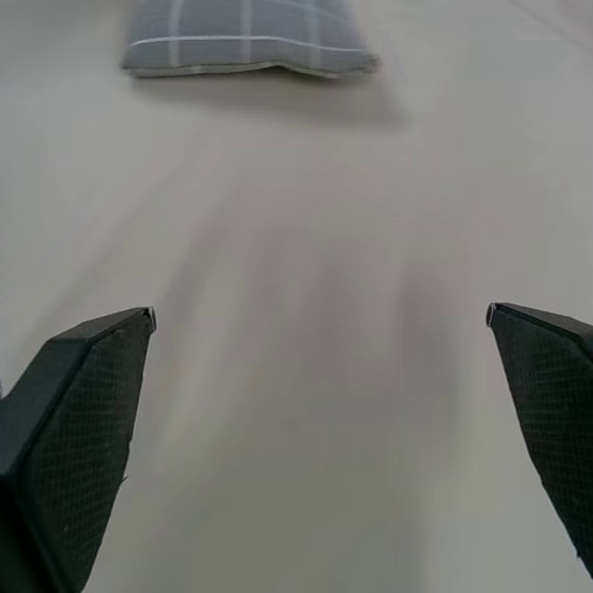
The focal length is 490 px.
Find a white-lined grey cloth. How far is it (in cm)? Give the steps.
Position in the image: (178, 37)
Edge pixels: (129, 38), (361, 38)
Size in pixels = 361 - 129 = 232 px
Actual size ≈ 12.0 cm
Depth = focal length · actual size / size in pixels = 490 · 12.0 / 232 = 25.3 cm
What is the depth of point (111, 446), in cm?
7.8
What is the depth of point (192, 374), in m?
0.159
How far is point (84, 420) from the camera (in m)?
0.069
